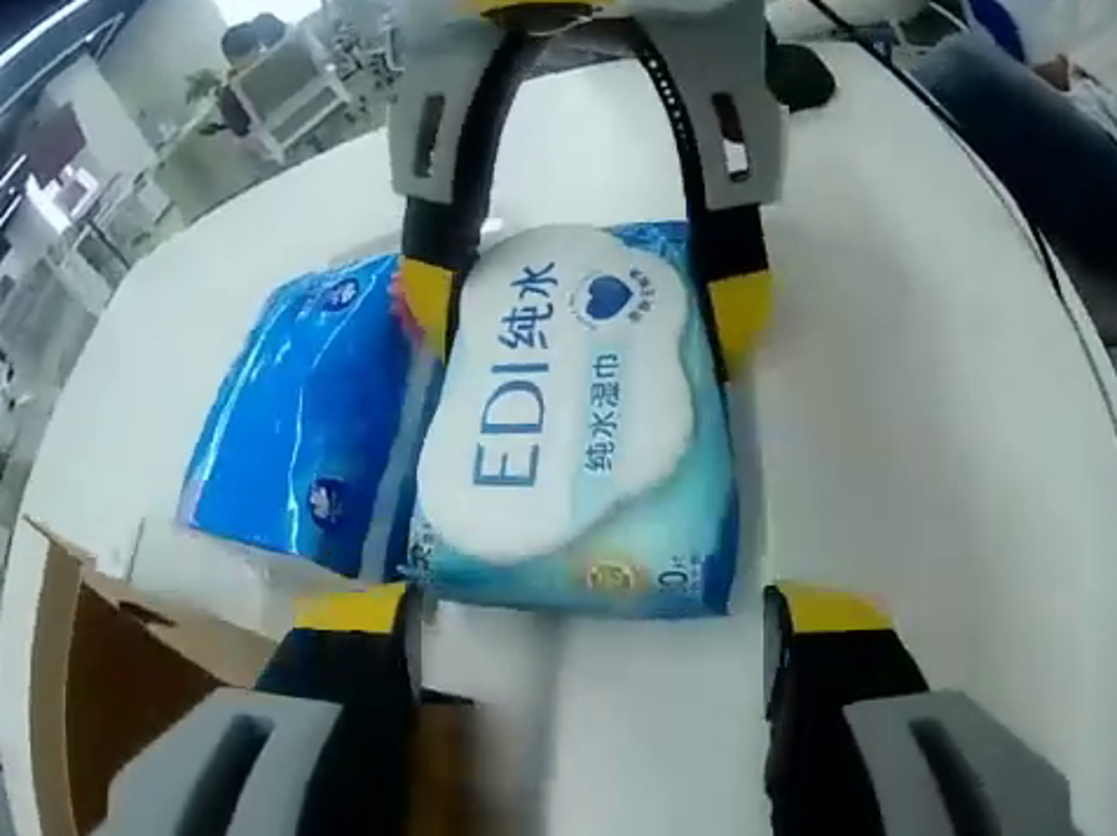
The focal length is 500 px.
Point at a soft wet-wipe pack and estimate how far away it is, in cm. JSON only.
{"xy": [579, 490], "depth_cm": 11.7}
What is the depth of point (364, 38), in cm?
249.6
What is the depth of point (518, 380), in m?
0.136
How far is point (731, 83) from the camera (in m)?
0.110
